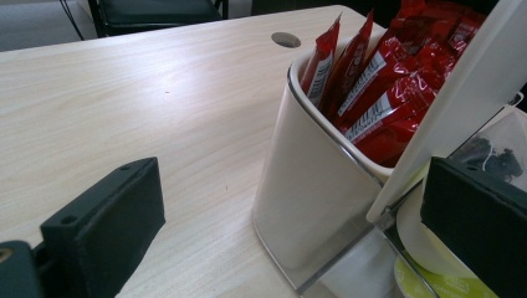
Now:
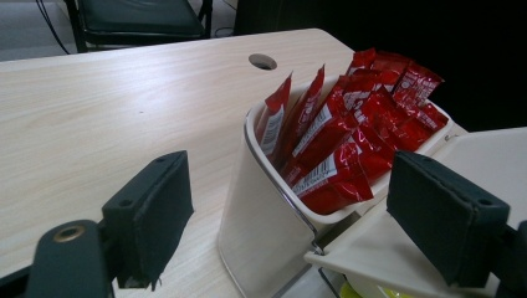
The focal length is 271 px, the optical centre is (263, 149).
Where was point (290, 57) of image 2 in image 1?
[313, 35]
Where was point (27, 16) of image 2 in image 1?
[53, 17]
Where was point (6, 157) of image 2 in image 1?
[41, 137]
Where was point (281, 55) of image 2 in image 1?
[304, 32]
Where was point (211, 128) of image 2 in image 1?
[238, 106]
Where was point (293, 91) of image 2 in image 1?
[339, 43]
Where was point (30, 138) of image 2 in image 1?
[61, 119]
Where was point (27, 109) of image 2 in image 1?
[57, 92]
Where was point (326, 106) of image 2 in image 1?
[378, 53]
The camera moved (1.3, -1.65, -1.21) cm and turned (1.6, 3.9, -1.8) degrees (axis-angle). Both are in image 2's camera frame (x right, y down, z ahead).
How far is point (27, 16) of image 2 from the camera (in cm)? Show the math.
In image 1: (53, 17)
Lens distortion: small
Without the rotation = (53, 17) rotated by (-1.6, -3.9, 1.8) degrees = (30, 12)
Shift in y = 12 - 16 = -4 px, too small to triangulate
Depth by eye ~ 118.1 cm
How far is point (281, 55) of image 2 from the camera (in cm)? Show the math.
In image 1: (304, 32)
Lens distortion: small
Without the rotation = (304, 32) rotated by (-1.6, -3.9, 1.8) degrees = (288, 43)
Shift in y = 43 - 55 = -12 px
Pixels from centre = 43 - 149 = -106 px
Depth = (focal length * move down - pixels from centre * move ahead) / shift = (271 * (-1.65) - (-106) * (-1.21)) / (-12) = (-447.15 - 128.26) / (-12) = -575.41 / (-12) = 48.0 cm
